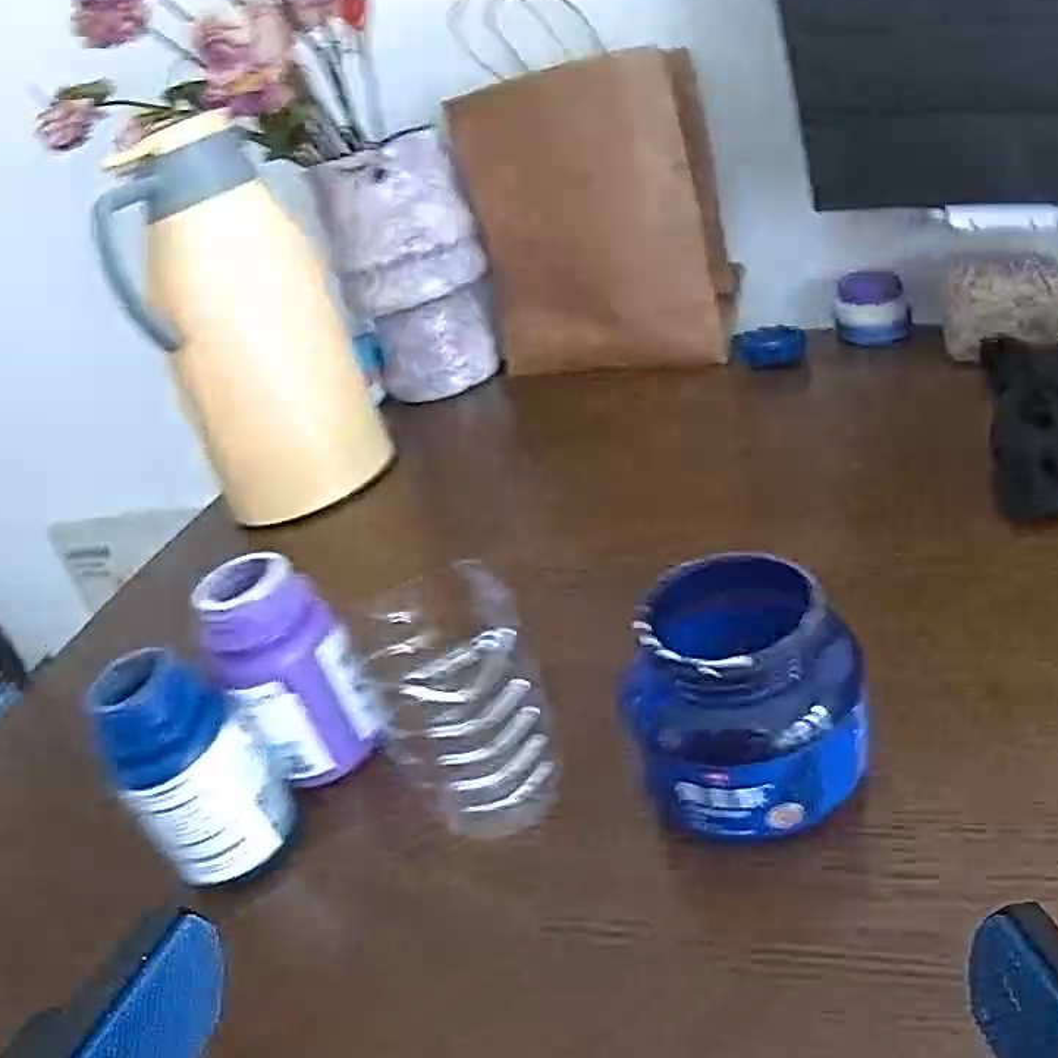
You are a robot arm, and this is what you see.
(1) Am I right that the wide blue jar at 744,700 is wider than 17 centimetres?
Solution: No
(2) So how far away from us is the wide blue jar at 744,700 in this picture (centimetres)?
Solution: 28.6 centimetres
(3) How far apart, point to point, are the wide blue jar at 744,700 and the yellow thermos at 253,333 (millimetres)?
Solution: 463 millimetres
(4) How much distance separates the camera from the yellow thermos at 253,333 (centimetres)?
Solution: 56.7 centimetres
